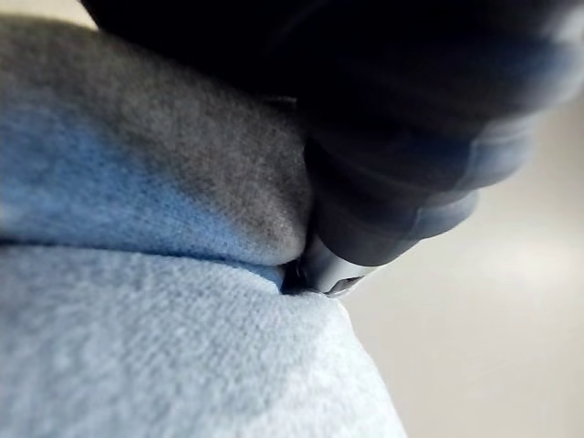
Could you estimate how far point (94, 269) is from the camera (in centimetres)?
6.2

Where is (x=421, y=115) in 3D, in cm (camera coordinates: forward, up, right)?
(5.2, 2.1, 2.3)

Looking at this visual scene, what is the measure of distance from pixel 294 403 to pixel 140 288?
0.044 m

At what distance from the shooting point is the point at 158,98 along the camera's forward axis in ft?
0.200

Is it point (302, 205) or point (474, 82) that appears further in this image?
point (302, 205)

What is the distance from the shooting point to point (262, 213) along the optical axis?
0.210 ft

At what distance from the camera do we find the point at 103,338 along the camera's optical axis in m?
0.053

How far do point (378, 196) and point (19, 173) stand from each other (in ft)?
0.240

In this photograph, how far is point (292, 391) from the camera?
0.065m

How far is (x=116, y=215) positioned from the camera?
0.061 m

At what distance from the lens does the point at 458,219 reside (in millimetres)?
67

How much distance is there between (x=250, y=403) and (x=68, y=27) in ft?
0.275

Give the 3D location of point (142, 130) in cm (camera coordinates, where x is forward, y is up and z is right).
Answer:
(6.0, 2.1, -3.4)

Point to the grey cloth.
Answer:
(138,348)

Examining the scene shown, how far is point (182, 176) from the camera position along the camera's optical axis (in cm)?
6.4

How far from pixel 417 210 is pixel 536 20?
0.121 ft

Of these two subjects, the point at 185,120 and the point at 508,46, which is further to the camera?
the point at 185,120
